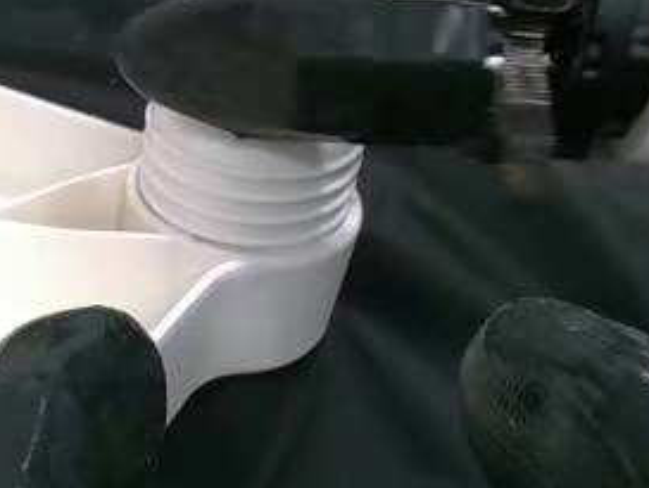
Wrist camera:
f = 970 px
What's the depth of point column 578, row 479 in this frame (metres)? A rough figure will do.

Its depth is about 0.08 metres.

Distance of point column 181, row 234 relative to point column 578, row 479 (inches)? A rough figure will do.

Roughly 6 inches in a straight line.

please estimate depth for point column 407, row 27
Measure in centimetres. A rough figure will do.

I'd say 18 centimetres.

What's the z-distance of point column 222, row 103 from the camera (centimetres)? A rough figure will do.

20 centimetres or so.

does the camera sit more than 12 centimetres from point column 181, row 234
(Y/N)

Y.

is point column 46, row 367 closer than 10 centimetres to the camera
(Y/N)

Y.

